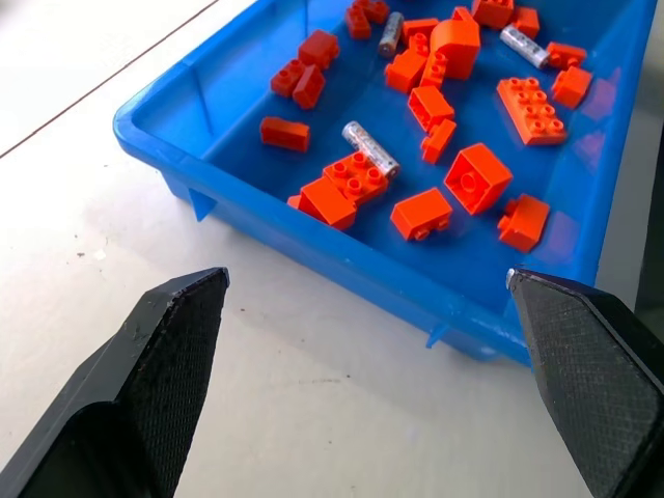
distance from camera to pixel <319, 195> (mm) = 233
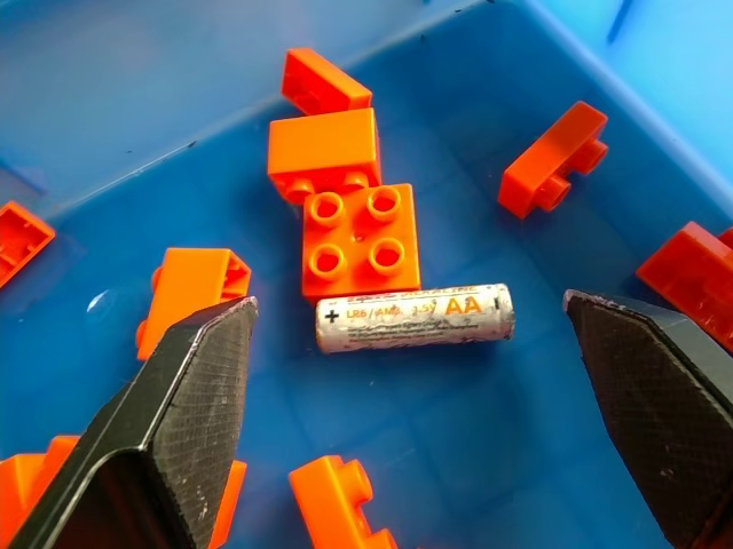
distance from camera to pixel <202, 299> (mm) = 114
